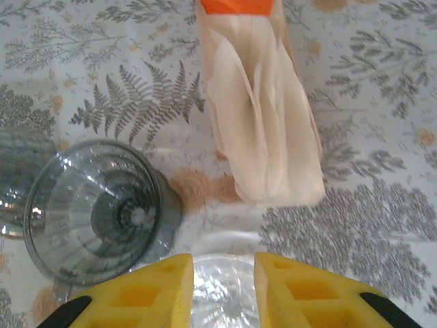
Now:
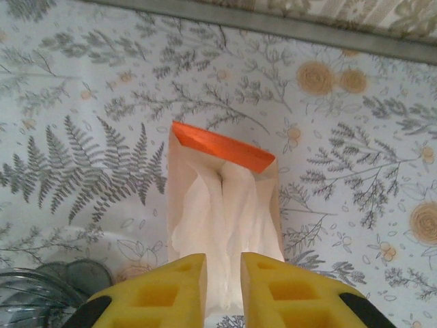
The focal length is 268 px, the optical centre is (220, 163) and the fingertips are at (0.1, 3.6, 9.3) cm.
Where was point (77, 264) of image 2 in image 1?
[139, 171]
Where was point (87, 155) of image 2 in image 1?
[138, 91]
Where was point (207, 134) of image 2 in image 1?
out of view
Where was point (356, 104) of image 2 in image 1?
[373, 11]
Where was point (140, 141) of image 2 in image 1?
[180, 74]
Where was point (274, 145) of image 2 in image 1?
[297, 60]
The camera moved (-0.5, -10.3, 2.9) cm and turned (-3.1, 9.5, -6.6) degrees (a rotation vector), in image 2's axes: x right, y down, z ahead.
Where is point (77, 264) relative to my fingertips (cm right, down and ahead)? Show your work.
Same point in image 1: (139, 171)
Lens distortion: small
With the camera's turn undone = (139, 171) rotated by (3.1, -9.5, 6.6) degrees = (88, 144)
Shift in y = 144 − 264 = -120 px
Pixels from centre = 144 − 163 = -19 px
Depth = (focal length × move down − pixels from centre × move ahead) / shift = (268 × (-10.3) − (-19) × 2.9) / (-120) = (-2760.4 − (-55.1)) / (-120) = -2705.3 / (-120) = 22.5 cm
Right of the camera ≈ -12.2 cm
Down from the camera ≈ 8.6 cm
Offset = (right, down, depth) − fingertips = (-12.2, 8.6, 22.5) − (0.1, 3.6, 9.3) = (-12.3, 5.0, 13.2) cm
Between the fingers? no
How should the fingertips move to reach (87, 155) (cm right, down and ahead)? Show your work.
Same point in image 1: (138, 91)
Lens distortion: small
With the camera's turn undone = (138, 91) rotated by (3.1, -9.5, 6.6) degrees = (95, 57)
Shift in y = 57 − 155 = -98 px
Pixels from centre = 57 − 163 = -106 px
Depth = (focal length × move down − pixels from centre × move ahead) / shift = (268 × (-10.3) − (-106) × 2.9) / (-98) = (-2760.4 − (-307.4)) / (-98) = -2453 / (-98) = 25.0 cm
Right of the camera ≈ -12.6 cm
Down from the camera ≈ -0.8 cm
Offset = (right, down, depth) − fingertips = (-12.6, -0.8, 25.0) − (0.1, 3.6, 9.3) = (-12.7, -4.4, 15.7) cm
Between the fingers? no
